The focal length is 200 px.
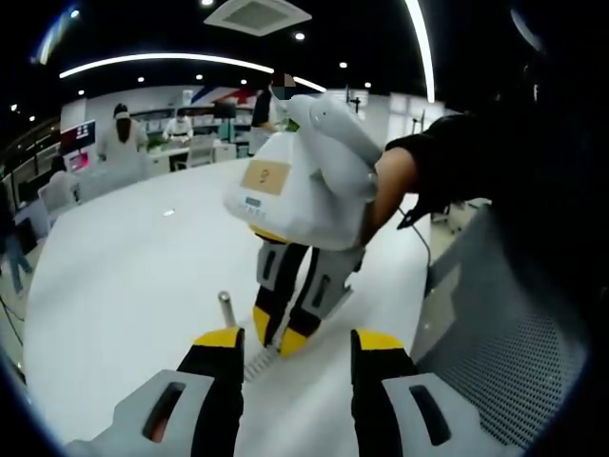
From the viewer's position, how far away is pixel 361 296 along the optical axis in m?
0.265

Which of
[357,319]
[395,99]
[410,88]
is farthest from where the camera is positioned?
[395,99]

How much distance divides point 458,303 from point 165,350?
1.192 feet

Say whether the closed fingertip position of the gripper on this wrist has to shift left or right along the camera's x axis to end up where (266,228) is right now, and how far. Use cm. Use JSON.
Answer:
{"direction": "left", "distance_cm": 1.9}

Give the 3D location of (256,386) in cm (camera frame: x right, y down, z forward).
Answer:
(-4.4, 14.0, 14.6)

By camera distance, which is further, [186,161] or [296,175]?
[186,161]

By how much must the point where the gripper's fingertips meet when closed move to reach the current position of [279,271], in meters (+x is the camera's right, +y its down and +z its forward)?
(-0.023, -0.029, 0.047)

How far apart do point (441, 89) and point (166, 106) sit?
621.0cm

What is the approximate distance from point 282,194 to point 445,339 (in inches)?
10.09

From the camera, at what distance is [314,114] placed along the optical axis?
7.2 centimetres

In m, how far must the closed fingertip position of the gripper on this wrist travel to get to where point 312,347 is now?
0.098

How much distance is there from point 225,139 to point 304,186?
14.296 feet

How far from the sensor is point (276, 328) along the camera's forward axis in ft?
0.591

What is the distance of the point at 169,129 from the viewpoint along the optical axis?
2903 millimetres

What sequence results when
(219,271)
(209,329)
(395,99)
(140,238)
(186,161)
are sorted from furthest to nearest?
(395,99) → (186,161) → (140,238) → (219,271) → (209,329)

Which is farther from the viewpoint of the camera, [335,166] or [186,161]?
[186,161]

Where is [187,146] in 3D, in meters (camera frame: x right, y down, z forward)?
(-1.783, -1.377, 2.527)

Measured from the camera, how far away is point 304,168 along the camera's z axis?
82 millimetres

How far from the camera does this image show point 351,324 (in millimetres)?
222

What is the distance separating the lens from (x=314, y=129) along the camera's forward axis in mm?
74

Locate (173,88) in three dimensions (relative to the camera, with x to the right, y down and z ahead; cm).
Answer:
(-305.8, -347.0, 303.8)

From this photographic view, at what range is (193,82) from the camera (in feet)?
10.860

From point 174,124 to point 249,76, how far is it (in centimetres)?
255.2

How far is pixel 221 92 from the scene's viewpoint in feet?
12.838

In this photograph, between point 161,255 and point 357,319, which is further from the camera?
point 161,255

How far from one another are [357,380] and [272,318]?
114 mm

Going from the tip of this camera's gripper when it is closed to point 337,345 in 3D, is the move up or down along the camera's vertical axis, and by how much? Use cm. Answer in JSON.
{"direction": "down", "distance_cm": 6.1}
